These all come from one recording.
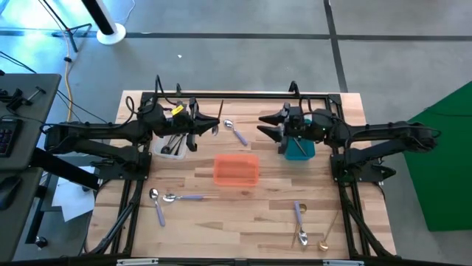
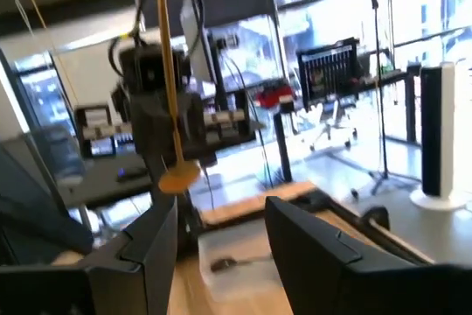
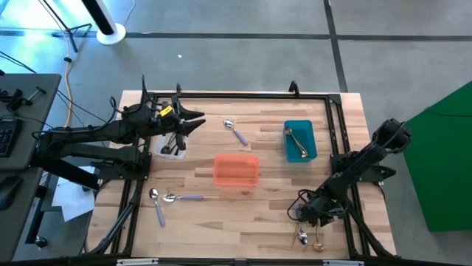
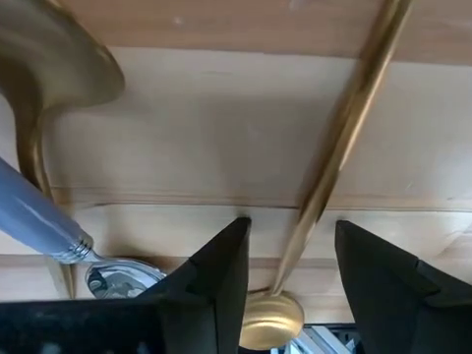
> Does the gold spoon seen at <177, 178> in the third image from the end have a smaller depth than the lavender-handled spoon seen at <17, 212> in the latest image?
no
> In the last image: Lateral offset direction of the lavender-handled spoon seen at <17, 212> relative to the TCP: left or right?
left
